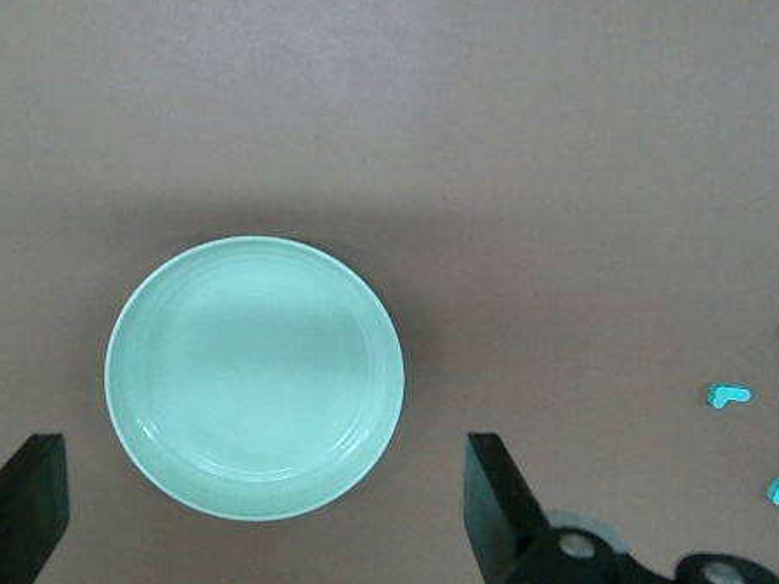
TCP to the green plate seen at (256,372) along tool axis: 29.7 cm
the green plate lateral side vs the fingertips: left
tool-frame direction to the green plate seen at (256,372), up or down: down
